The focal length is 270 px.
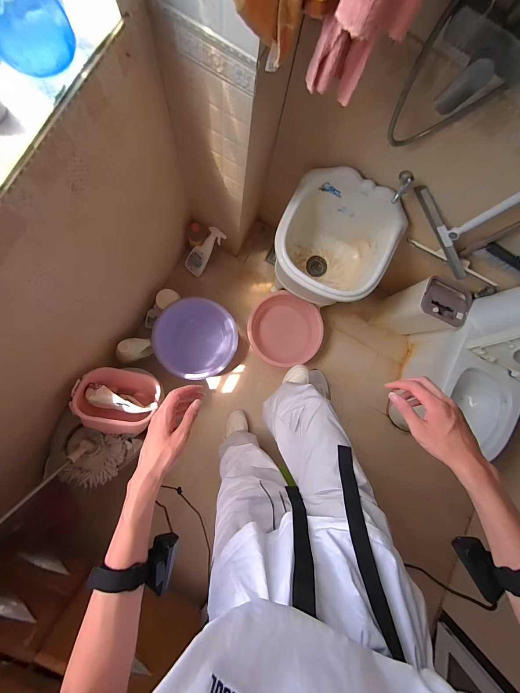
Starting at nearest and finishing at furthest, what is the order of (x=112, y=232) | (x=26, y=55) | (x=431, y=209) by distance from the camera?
1. (x=26, y=55)
2. (x=112, y=232)
3. (x=431, y=209)

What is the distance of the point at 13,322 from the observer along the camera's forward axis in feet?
1.933

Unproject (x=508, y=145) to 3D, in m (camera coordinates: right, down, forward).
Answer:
(0.577, -0.468, 0.639)

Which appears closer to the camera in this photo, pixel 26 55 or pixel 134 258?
pixel 26 55

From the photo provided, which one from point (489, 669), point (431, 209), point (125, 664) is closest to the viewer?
point (125, 664)

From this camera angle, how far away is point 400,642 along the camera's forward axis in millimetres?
374

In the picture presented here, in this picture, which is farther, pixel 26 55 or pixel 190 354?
pixel 190 354

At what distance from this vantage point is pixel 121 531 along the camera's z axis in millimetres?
368

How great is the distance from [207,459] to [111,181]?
3.640ft

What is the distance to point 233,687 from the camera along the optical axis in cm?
24.6

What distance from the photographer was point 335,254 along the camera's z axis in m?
1.167

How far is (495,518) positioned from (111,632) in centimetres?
48.0

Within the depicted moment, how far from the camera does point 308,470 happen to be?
62.5 centimetres

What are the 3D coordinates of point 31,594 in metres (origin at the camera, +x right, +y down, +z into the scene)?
(-0.634, 0.689, 0.764)

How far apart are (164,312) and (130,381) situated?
12.47 inches

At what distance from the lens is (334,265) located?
1176 mm

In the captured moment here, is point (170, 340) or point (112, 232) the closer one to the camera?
point (112, 232)

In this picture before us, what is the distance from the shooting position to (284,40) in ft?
1.536

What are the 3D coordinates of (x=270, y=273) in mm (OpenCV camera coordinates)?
(54, -369, 1387)

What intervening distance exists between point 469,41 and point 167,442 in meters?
0.813

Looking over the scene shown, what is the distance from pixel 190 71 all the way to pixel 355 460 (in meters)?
0.923

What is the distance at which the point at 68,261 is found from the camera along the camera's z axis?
2.133ft

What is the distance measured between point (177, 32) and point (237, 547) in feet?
3.219
